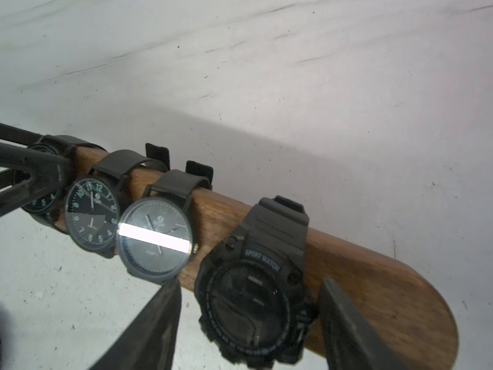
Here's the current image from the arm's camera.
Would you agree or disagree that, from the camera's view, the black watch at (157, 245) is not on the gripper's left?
Disagree.
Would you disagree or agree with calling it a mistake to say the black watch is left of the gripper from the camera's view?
Disagree.
